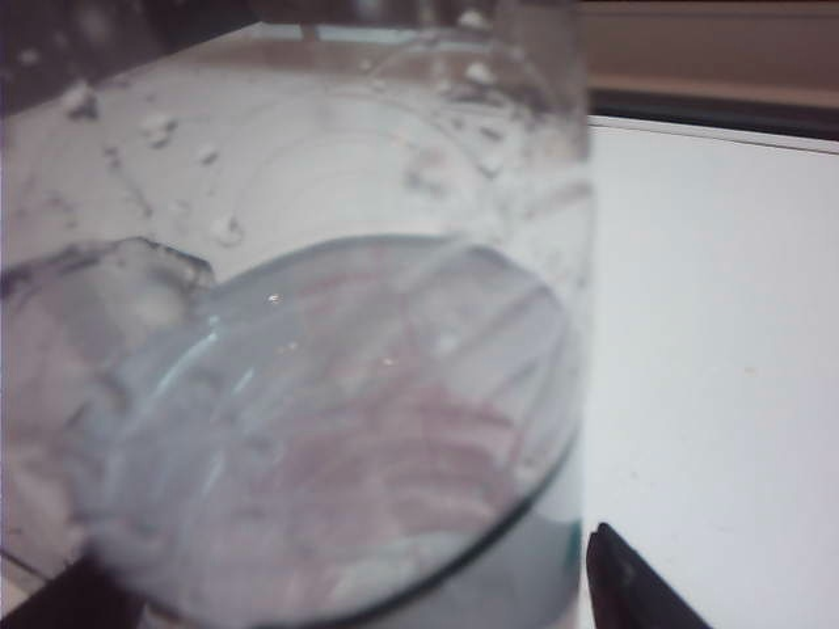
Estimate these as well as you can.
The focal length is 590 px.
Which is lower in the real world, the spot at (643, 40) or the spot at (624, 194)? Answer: It's the spot at (624, 194).
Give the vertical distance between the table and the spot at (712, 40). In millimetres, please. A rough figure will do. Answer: Its height is 32 millimeters.
